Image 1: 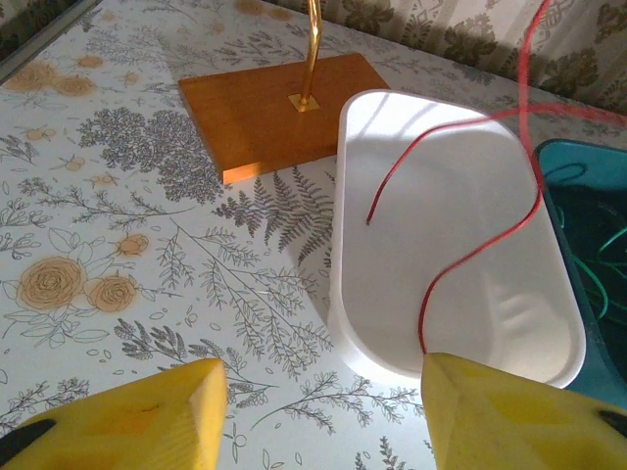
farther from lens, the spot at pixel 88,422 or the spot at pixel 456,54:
the spot at pixel 456,54
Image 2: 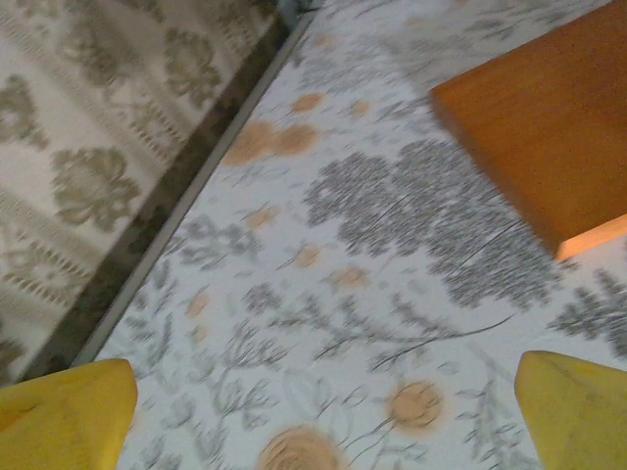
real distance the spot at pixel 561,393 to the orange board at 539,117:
15cm
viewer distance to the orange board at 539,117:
19cm
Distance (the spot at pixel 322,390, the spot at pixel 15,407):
12cm
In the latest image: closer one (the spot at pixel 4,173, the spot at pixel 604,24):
the spot at pixel 604,24
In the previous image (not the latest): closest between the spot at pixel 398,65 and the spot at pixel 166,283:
the spot at pixel 166,283
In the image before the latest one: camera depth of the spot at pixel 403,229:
33cm
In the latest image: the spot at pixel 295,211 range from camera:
23cm
